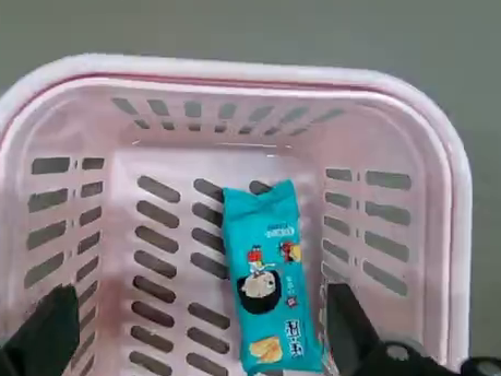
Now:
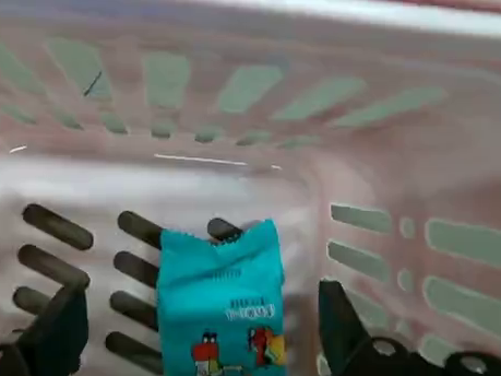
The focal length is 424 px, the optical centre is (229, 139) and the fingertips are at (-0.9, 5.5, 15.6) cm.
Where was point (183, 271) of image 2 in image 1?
[239, 211]
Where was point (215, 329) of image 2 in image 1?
[259, 243]
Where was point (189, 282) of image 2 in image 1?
[242, 217]
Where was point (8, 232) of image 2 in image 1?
[130, 193]
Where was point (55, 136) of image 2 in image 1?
[157, 134]
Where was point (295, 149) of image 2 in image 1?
[298, 136]
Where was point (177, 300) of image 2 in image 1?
[236, 227]
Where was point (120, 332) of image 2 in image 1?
[200, 253]
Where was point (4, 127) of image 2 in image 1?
[129, 131]
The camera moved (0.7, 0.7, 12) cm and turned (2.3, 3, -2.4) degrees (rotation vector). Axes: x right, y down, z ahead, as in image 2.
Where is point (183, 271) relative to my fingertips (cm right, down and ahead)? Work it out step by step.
Same point in image 1: (239, 211)
Lens distortion: too large to triangulate
Depth by eye ~ 17.2 cm
Right of the camera = (x - centre x) * depth / focal length = (183 - 229) * 17.2 / 424 = -1.9 cm
Down from the camera = (y - centre y) * depth / focal length = (271 - 139) * 17.2 / 424 = 5.4 cm
Offset = (right, down, depth) - fingertips = (-1.9, 5.4, 17.2) - (-0.9, 5.5, 15.6) = (-1.0, -0.1, 1.6) cm
Between the fingers? no
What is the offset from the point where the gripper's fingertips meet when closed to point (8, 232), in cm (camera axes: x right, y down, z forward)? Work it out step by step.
Same point in image 1: (130, 193)
Lens distortion: small
Corrected for the turn = (130, 193) rotated by (-2.3, -3, 2.4) degrees = (103, 207)
Disparity in x = 103 - 8 = 95 px
Pixels from centre = 103 - 229 = -126 px
Depth = (focal length * move right - pixels from centre * move ahead) / disparity = (424 * 0.7 - (-126) * 12) / 95 = (296.8 - (-1512)) / 95 = 1808.8 / 95 = 19.0 cm
Right of the camera = (x - centre x) * depth / focal length = (8 - 229) * 19.0 / 424 = -9.9 cm
Down from the camera = (y - centre y) * depth / focal length = (232 - 139) * 19.0 / 424 = 4.2 cm
Offset = (right, down, depth) - fingertips = (-9.9, 4.2, 19.0) - (-0.9, 5.5, 15.6) = (-9.0, -1.3, 3.4) cm
Between the fingers? no
